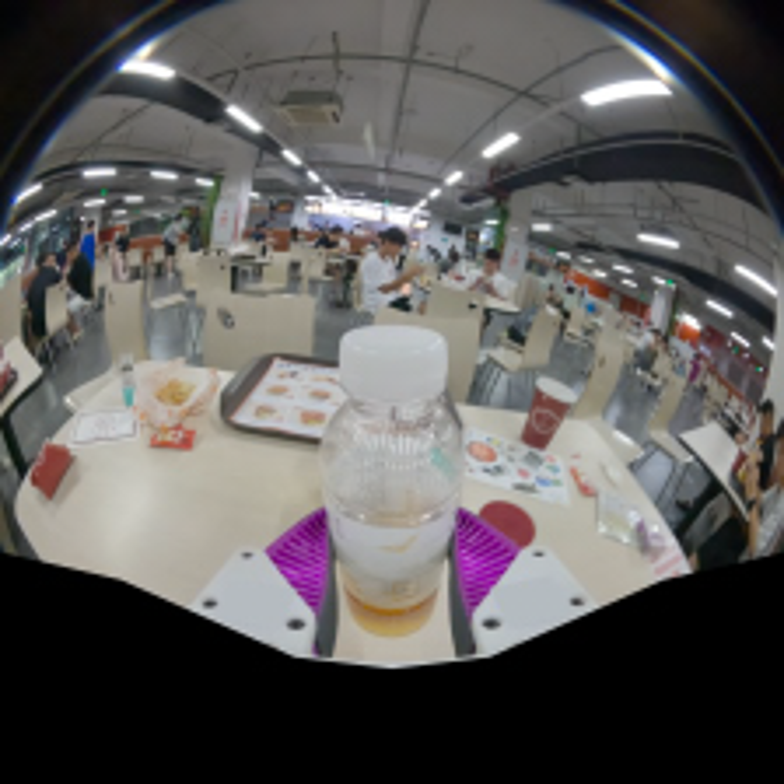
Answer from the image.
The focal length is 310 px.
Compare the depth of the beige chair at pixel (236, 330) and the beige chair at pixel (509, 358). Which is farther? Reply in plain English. The beige chair at pixel (509, 358) is farther.
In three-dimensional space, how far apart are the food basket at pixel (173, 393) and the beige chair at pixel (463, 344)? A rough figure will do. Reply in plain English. It comes to 79 cm.
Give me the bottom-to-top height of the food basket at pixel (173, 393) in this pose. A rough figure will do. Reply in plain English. Its top is 6 cm up.
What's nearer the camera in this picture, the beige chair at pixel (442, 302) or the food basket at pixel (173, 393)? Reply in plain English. The food basket is nearer.
